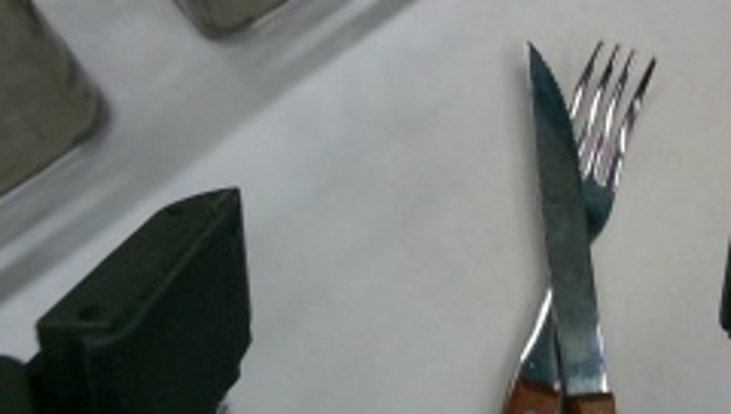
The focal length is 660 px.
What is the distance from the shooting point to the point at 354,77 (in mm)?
209

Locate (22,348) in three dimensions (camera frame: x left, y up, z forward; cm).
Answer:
(9.0, -3.7, 18.6)

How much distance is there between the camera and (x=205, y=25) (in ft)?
0.664

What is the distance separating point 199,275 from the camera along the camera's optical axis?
83mm

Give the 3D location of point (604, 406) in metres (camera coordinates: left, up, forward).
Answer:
(-0.066, -0.055, 0.178)

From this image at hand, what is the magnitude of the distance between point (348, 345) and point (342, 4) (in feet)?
0.354

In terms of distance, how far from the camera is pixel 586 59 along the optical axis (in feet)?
0.703

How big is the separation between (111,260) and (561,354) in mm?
138

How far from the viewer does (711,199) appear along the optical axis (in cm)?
20.4

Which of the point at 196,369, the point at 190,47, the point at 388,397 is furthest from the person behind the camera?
the point at 190,47

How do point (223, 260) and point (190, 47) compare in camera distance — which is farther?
point (190, 47)

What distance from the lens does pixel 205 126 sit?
203 mm

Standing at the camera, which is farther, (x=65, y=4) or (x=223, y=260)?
(x=65, y=4)

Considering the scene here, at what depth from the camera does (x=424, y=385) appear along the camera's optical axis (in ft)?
0.616

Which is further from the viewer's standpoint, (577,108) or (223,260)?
(577,108)

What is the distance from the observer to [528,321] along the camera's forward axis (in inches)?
7.61

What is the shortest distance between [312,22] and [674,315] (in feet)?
0.479

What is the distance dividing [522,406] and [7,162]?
150 millimetres

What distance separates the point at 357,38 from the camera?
212 millimetres

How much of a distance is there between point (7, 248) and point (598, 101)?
181 mm

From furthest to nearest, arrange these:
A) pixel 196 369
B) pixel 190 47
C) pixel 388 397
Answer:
pixel 190 47 → pixel 388 397 → pixel 196 369

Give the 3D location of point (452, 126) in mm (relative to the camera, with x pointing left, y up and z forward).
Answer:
(-28, 26, 207)

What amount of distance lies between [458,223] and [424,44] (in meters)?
0.060
